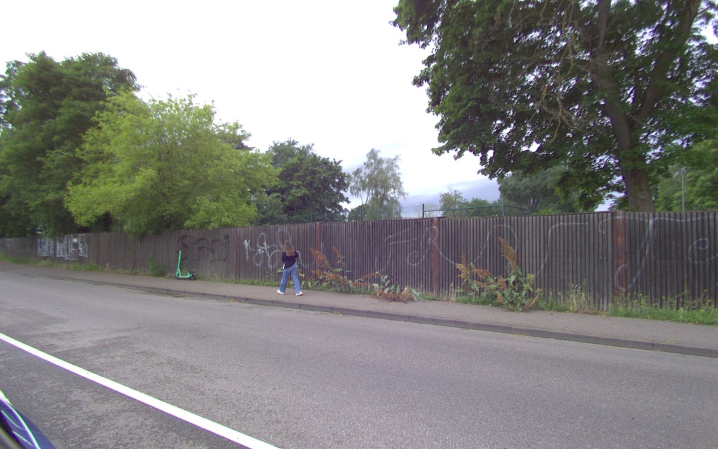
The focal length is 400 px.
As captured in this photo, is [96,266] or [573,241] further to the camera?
[96,266]

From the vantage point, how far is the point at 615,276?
27.5ft

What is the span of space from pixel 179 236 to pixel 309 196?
152 ft

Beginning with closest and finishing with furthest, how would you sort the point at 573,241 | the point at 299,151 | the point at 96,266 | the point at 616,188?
the point at 573,241 < the point at 616,188 < the point at 96,266 < the point at 299,151

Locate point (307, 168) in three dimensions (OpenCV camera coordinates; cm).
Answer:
(-842, -876, 6538)

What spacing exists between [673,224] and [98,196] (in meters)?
17.5

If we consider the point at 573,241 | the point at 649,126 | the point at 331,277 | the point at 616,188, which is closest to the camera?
the point at 573,241

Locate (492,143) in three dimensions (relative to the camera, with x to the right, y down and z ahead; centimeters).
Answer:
(505, -298, 1549)

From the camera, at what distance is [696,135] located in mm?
12236

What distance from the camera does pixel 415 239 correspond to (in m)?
10.9

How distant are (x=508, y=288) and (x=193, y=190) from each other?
14.5 m

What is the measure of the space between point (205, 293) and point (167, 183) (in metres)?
6.06

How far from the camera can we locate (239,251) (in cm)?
1501

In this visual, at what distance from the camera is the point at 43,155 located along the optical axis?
21251 millimetres

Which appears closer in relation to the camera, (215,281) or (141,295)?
(141,295)

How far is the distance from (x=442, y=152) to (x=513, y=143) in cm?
290

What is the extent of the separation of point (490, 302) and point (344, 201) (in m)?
62.0

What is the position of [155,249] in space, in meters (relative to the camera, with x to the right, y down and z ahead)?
(-9.49, 1.14, 18.44)

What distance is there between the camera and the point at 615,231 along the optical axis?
8.45 m

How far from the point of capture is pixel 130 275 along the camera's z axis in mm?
18978

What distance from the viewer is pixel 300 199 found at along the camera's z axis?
6852 centimetres

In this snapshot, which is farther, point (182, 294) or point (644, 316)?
point (182, 294)

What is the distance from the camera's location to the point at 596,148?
51.6ft
